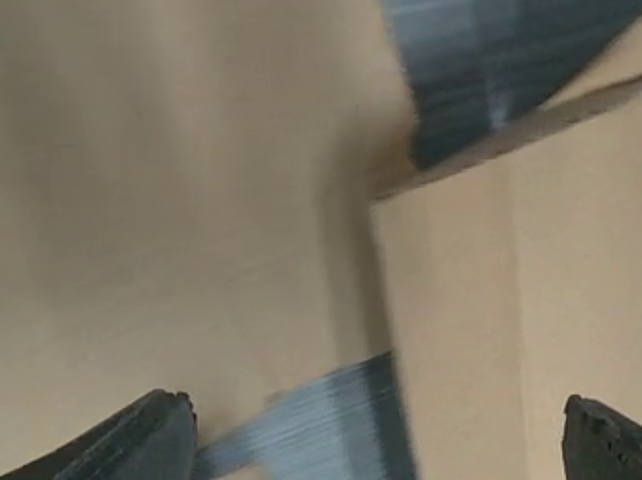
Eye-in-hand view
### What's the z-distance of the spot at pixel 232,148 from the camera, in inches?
About 7.3 in.

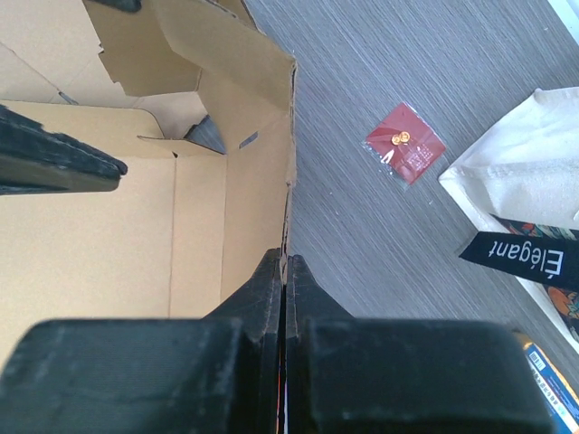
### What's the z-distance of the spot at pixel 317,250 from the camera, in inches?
About 14.7 in.

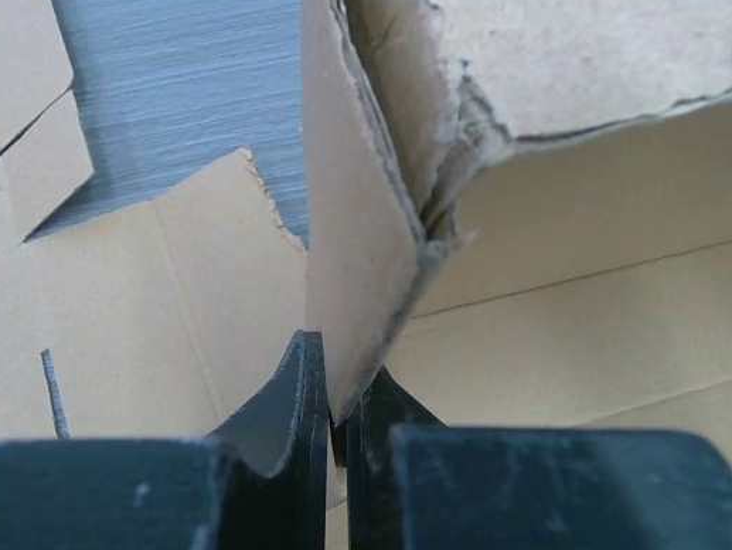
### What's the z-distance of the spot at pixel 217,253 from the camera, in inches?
About 10.2 in.

